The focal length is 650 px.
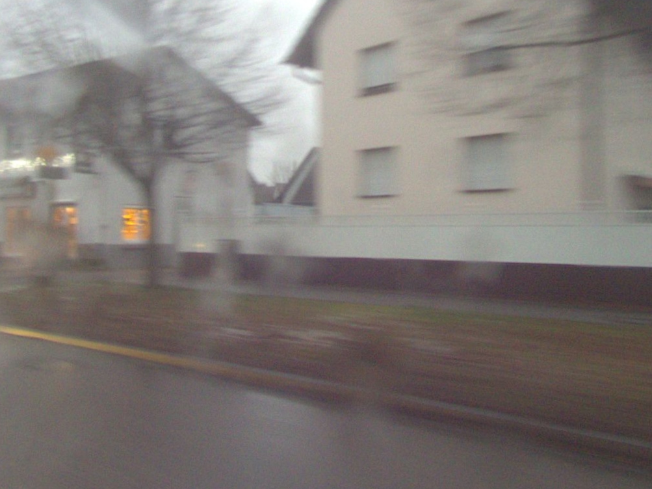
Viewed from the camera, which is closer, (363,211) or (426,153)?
(363,211)

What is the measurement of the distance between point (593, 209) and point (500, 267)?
2.07 m

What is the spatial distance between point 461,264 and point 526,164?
2.87 meters

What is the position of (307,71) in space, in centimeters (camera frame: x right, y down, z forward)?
(-55, -500, 1917)

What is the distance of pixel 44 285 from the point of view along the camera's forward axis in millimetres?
11665

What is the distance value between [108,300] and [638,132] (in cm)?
1348

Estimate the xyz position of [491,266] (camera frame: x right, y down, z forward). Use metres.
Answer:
(3.38, 0.44, 13.84)

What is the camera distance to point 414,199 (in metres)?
17.1

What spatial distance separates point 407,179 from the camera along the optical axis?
17291 millimetres

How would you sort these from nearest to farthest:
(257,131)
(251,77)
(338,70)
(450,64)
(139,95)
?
(139,95)
(251,77)
(257,131)
(450,64)
(338,70)

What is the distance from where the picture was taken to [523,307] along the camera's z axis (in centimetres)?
911

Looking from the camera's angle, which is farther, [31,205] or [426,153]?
[31,205]

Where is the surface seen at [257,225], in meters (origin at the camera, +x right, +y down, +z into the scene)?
(-1.84, -0.50, 17.23)

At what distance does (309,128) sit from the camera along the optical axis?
1924 centimetres

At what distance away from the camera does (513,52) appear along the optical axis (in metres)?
15.3

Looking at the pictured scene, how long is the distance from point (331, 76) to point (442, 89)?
3.87 m

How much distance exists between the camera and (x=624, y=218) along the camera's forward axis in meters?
12.6

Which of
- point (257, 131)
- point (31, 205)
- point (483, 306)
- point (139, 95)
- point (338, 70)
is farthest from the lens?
point (31, 205)

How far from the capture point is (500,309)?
359 inches

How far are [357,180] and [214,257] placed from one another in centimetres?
454

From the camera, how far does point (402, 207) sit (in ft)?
49.1

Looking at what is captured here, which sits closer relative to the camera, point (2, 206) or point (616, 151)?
point (616, 151)

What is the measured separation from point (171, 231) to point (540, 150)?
15774 millimetres
